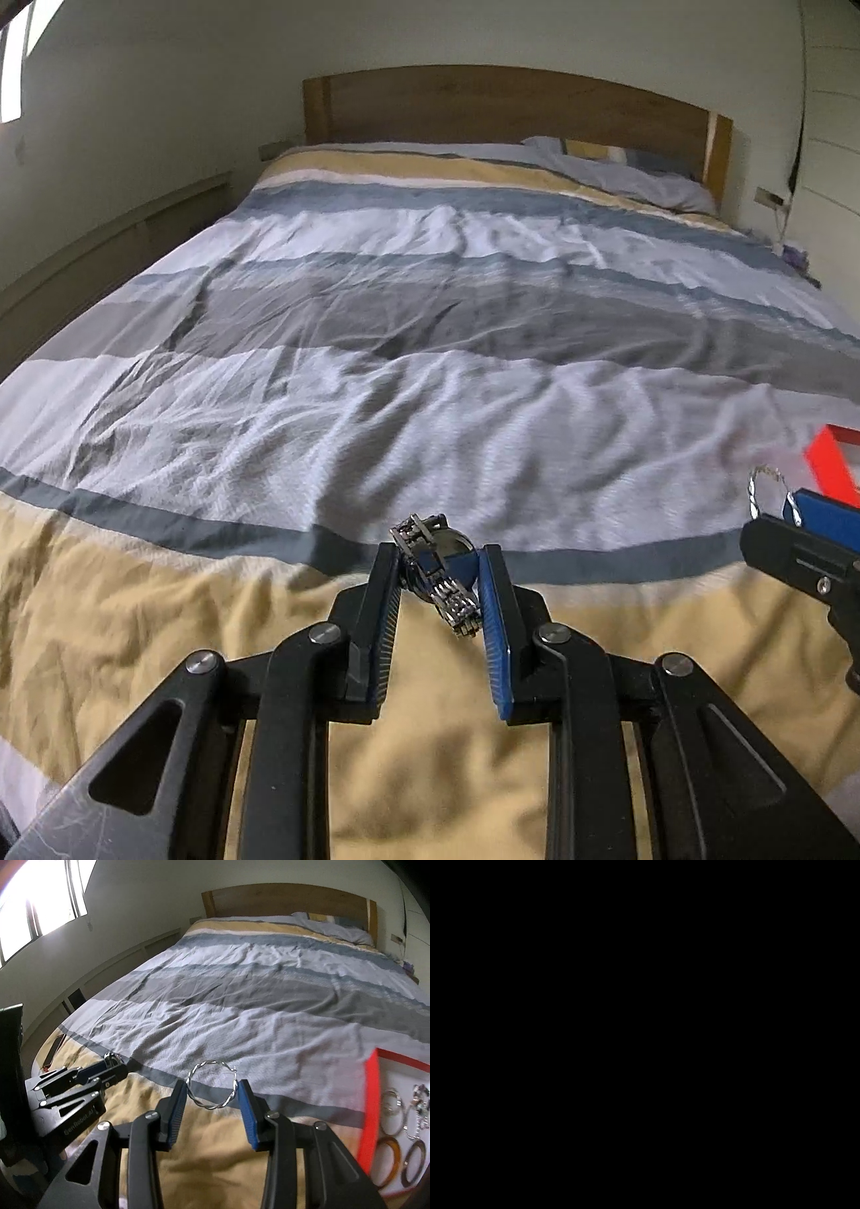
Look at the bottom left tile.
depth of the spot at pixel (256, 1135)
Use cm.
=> roughly 6.6 centimetres
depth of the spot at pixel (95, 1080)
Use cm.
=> roughly 12.1 centimetres
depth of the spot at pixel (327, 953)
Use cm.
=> roughly 54.1 centimetres
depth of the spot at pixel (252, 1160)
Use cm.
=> roughly 13.2 centimetres
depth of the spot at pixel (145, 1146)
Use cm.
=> roughly 5.2 centimetres
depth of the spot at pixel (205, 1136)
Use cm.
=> roughly 16.8 centimetres
